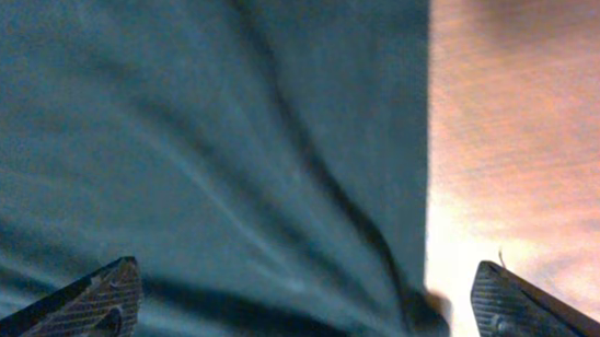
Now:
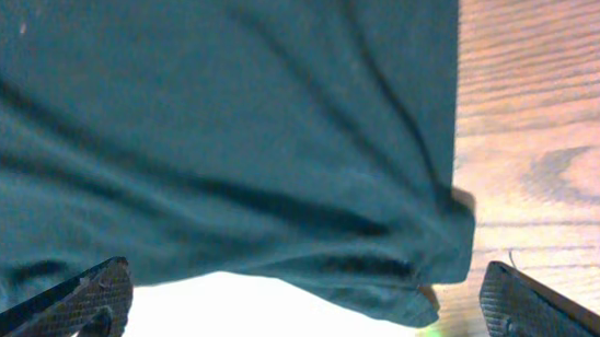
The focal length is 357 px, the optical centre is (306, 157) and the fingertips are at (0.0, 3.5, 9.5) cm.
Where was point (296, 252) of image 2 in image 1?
out of view
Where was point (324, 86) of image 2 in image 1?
[263, 192]
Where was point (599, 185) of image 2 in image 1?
[596, 291]
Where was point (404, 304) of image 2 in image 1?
out of view
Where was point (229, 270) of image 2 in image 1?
out of view
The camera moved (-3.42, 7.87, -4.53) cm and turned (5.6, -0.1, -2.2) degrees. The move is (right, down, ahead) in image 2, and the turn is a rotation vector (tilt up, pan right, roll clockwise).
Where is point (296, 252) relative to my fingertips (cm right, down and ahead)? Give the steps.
Match in image 1: out of view, so can't triangulate
Estimated depth: about 26.3 cm
Right of the camera = (x - centre x) * depth / focal length = (296 - 306) * 26.3 / 357 = -0.7 cm
Down from the camera = (y - centre y) * depth / focal length = (252 - 157) * 26.3 / 357 = 7.0 cm
From the fingertips = (right, down, depth) - fingertips = (-0.7, 7.0, 26.3) - (0.0, 3.5, 9.5) = (-0.7, 3.5, 16.8) cm
If I closed now, would that point be between the fingertips? no
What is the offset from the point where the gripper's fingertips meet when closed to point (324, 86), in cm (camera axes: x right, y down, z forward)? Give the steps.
Match in image 1: (263, 192)
Lens distortion: small
With the camera's turn undone = (263, 192) rotated by (-5.6, 0.1, 2.2) degrees = (261, 226)
Shift in y = 226 - 86 = 140 px
Pixels from centre = 226 - 157 = 69 px
Depth = (focal length * move down - pixels from centre * move ahead) / shift = (357 * 7.87 - 69 * (-4.53)) / 140 = (2809.59 - (-312.57)) / 140 = 3122.16 / 140 = 22.3 cm
Right of the camera = (x - centre x) * depth / focal length = (324 - 306) * 22.3 / 357 = 1.1 cm
Down from the camera = (y - centre y) * depth / focal length = (86 - 157) * 22.3 / 357 = -4.4 cm
From the fingertips = (right, down, depth) - fingertips = (1.1, -4.4, 22.3) - (0.0, 3.5, 9.5) = (1.1, -7.9, 12.8) cm
If I closed now, would that point be between the fingertips? no
